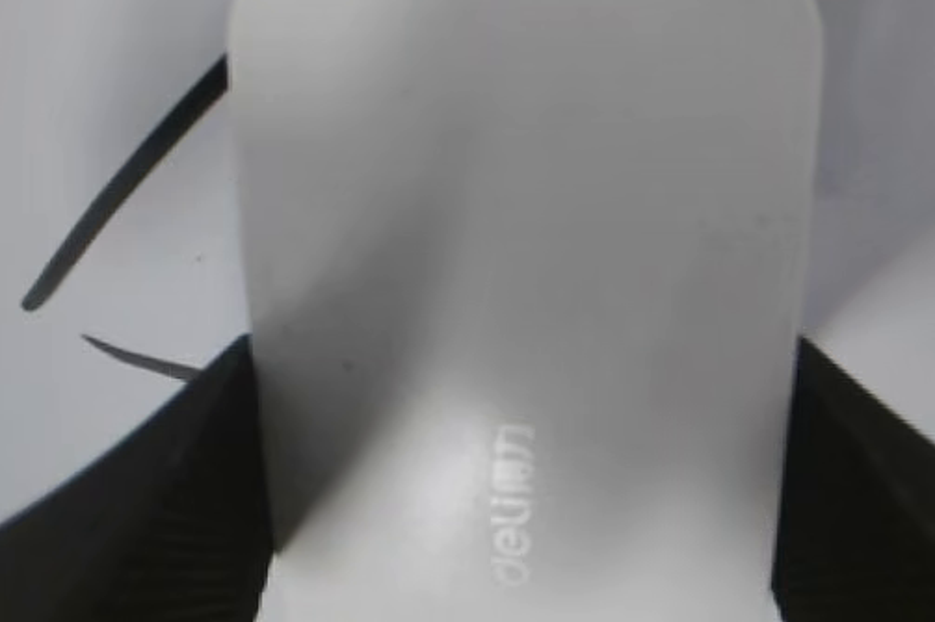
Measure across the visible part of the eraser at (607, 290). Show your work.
Physical span ≈ 6.1 cm
Edges: (248, 290), (802, 290)
Span in pixels = 802 − 248 = 554 px
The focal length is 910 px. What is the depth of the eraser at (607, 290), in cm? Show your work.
Depth = focal length × physical span / span in pixels = 910 × 6.1 / 554 = 10.0 cm
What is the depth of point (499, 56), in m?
0.094
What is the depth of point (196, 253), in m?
0.155
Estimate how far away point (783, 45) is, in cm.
9.4
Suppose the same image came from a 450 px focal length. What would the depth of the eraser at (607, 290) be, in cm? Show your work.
Depth = focal length × physical span / span in pixels = 450 × 6.1 / 554 = 5.0 cm
